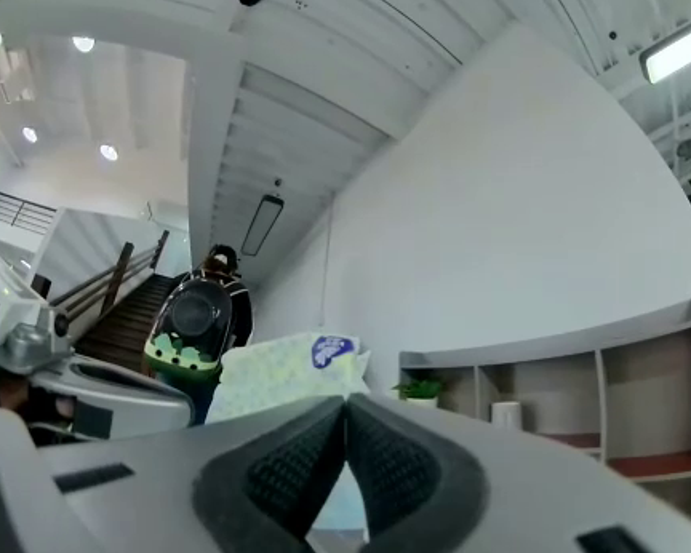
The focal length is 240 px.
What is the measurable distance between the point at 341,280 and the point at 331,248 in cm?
43.3

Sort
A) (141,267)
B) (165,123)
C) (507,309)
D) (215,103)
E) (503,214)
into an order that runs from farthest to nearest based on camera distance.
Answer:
1. (141,267)
2. (165,123)
3. (215,103)
4. (503,214)
5. (507,309)

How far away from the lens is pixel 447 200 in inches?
41.23

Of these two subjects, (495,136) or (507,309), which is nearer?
(507,309)

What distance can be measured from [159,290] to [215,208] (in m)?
3.472

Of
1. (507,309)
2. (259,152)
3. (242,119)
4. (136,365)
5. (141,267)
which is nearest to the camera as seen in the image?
(507,309)

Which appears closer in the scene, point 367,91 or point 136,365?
point 367,91

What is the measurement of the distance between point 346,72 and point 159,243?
686.1 centimetres

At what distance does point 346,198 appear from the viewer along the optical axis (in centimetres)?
207.4

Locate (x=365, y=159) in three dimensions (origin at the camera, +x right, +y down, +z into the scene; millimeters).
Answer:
(171, -993, 1919)

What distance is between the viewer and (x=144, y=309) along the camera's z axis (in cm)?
387.4

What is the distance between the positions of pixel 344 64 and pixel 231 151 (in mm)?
1227

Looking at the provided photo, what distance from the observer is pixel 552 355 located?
0.501 m

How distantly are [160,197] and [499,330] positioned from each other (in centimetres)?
773.9

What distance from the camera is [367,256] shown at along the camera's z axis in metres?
1.531

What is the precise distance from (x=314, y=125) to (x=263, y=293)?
3.535 m

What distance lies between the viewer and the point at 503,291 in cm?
72.4

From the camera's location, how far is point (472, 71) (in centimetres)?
103.3

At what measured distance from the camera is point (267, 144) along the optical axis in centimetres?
183.3

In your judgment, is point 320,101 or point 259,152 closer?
point 320,101

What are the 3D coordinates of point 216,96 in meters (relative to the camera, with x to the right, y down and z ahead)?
(-0.860, -1.210, 1.282)

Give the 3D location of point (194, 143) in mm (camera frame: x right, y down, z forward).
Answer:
(-1159, -1029, 1537)

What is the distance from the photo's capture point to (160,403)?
114mm
